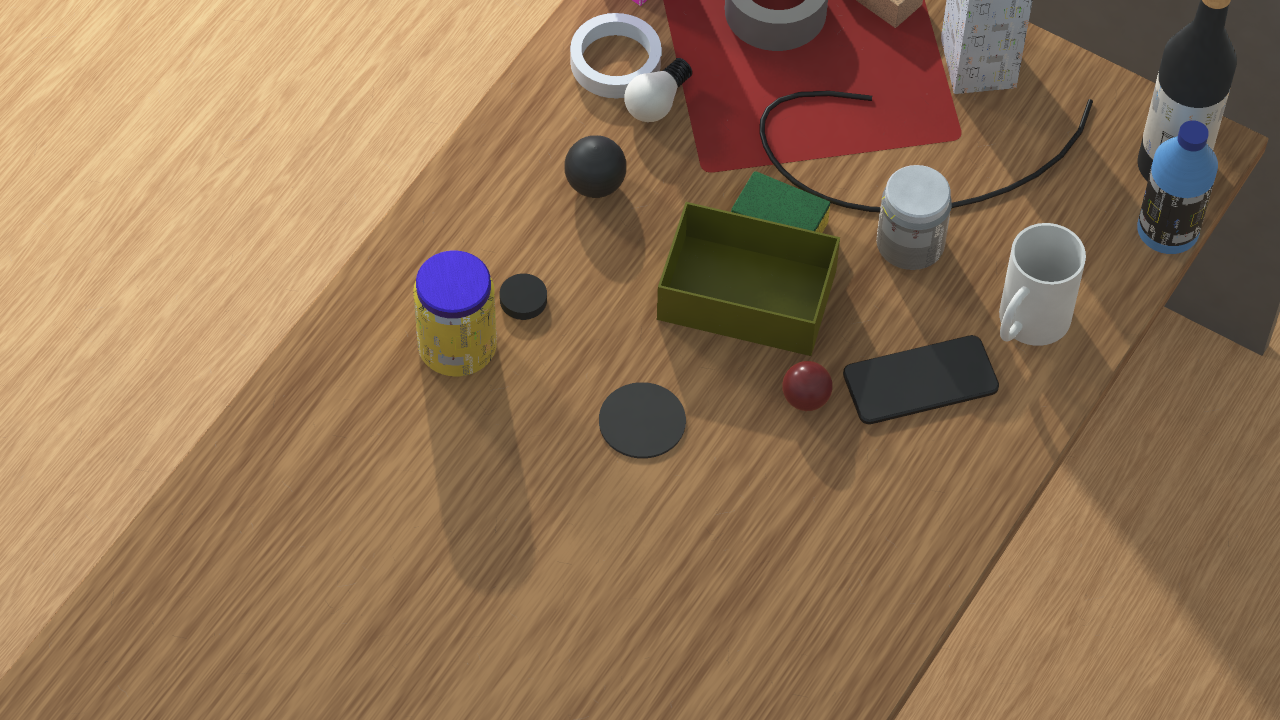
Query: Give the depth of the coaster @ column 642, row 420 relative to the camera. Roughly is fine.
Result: 3.3m.
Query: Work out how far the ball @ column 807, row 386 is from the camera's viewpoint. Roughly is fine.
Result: 3.2m.
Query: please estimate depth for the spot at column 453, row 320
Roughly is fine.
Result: 3.2m.
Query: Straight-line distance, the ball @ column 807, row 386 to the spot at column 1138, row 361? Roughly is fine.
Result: 1.2m.
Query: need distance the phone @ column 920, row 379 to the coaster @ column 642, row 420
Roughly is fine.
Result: 0.3m.
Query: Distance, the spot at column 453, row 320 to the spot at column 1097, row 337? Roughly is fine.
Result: 0.7m.
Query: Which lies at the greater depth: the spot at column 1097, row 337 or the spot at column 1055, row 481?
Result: The spot at column 1055, row 481.
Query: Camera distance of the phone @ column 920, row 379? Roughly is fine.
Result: 3.3m.
